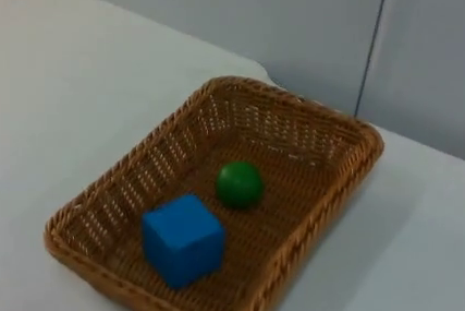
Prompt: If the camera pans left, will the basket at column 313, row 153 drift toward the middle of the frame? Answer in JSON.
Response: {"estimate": "no"}

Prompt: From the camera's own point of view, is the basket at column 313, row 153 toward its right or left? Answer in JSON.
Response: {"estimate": "right"}

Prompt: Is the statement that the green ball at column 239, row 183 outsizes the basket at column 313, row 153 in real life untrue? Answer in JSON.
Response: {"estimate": "yes"}

